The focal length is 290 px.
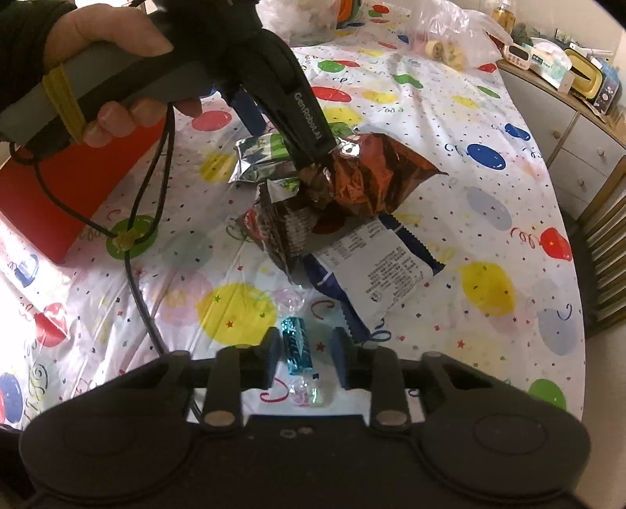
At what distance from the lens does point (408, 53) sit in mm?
436

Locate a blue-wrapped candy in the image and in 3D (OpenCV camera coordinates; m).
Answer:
(297, 343), at (-0.005, 0.040, 0.147)

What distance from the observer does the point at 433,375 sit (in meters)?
0.074

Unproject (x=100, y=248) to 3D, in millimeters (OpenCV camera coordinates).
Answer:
(-174, -15, 201)

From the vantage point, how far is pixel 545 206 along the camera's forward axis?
0.761ft

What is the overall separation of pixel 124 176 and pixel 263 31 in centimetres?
21.6

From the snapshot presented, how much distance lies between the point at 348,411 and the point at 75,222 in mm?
270

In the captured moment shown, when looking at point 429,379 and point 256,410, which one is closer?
point 429,379

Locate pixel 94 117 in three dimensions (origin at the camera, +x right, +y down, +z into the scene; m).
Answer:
(-0.108, -0.076, 0.104)

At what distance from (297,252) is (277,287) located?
26mm

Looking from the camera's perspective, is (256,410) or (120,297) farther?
(120,297)

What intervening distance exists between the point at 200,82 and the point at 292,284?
0.449 ft

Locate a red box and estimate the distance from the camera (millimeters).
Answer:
(73, 184), 187 millimeters

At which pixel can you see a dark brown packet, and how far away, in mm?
[282, 234], 177 mm

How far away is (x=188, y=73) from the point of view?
0.121m

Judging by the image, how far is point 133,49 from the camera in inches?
3.52

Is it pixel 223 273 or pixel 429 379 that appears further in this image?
pixel 223 273

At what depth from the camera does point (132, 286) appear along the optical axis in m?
0.184

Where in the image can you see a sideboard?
(567,125)

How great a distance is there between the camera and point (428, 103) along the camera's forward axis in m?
0.321

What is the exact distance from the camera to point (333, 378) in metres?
0.158
